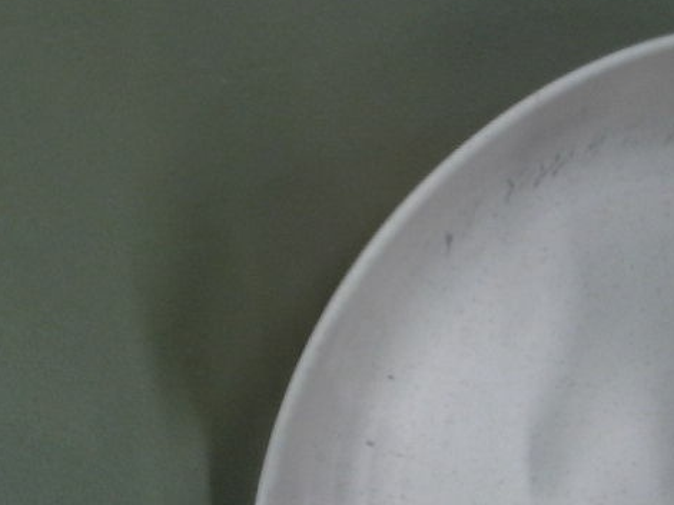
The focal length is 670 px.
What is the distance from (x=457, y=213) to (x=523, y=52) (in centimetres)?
4.4

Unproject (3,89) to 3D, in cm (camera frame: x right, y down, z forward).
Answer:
(-6.8, -3.3, 13.3)

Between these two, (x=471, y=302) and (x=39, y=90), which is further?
(x=471, y=302)

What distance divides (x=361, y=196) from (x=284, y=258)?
0.075 feet

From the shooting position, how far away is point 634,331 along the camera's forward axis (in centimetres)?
16.7

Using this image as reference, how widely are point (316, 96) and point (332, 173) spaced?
0.058ft

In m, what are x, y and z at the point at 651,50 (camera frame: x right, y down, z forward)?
(0.064, -0.041, 0.135)

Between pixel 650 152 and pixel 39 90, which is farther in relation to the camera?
pixel 650 152

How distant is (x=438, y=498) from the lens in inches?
6.26

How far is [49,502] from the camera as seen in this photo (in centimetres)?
14.9

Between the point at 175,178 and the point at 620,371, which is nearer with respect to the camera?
the point at 175,178

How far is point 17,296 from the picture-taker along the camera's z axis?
0.140 m

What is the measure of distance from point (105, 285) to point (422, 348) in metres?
0.072

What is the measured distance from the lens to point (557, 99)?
13.7 cm

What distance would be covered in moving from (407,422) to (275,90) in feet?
0.266

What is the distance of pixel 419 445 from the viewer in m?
0.157

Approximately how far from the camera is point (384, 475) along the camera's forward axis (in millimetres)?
155

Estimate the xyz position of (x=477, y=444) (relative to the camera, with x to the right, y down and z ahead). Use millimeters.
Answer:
(33, 45, 161)

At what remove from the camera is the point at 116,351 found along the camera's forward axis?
147 millimetres

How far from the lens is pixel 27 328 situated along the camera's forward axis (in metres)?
0.142

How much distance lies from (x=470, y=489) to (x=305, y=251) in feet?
0.226
